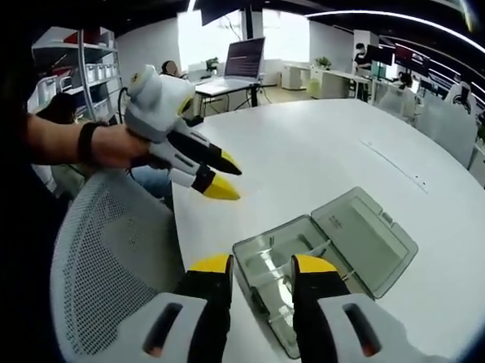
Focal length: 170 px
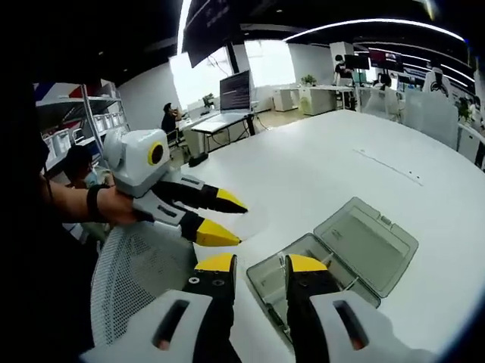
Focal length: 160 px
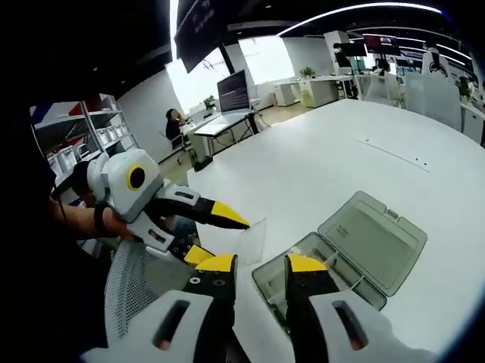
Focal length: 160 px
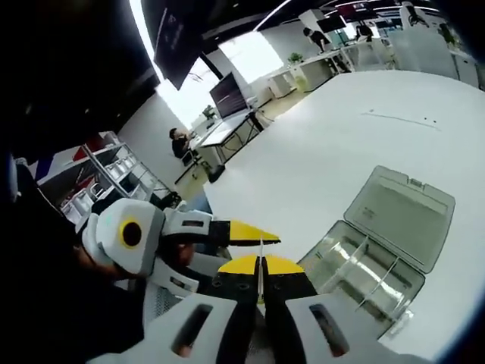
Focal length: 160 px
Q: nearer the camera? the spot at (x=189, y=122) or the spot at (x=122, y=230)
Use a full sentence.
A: Of the spot at (x=122, y=230) and the spot at (x=189, y=122), the one nearer the lens is the spot at (x=122, y=230).
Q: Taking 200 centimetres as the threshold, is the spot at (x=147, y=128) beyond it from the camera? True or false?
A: True
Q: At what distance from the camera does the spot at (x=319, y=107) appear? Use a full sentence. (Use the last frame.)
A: The distance between the camera and the spot at (x=319, y=107) comes out to 62.3 centimetres.
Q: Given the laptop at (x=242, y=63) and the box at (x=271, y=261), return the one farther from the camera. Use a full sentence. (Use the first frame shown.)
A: Between the box at (x=271, y=261) and the laptop at (x=242, y=63), the one that lies farther from the camera is the laptop.
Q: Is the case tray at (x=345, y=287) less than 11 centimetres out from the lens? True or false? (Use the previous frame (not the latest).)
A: False
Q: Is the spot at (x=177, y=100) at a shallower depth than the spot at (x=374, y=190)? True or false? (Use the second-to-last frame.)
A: False
